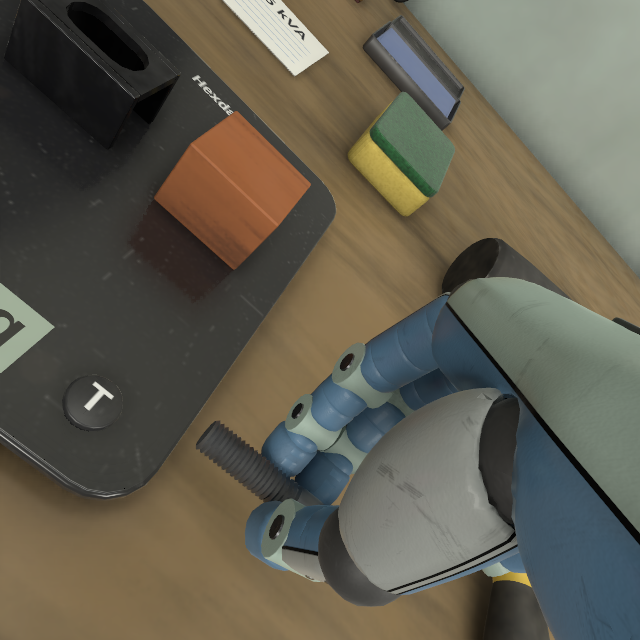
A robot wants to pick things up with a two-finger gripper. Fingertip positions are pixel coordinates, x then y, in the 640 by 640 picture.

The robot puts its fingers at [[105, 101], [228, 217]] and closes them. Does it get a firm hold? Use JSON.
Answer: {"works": false, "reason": "finger_hits_object"}

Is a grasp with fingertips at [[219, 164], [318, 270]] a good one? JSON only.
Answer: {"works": false, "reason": "finger_hits_object"}

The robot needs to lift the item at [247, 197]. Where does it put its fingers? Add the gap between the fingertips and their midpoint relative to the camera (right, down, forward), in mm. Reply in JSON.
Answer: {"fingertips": [[164, 147], [279, 256]], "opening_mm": 68, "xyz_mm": [-43, -52, 235]}

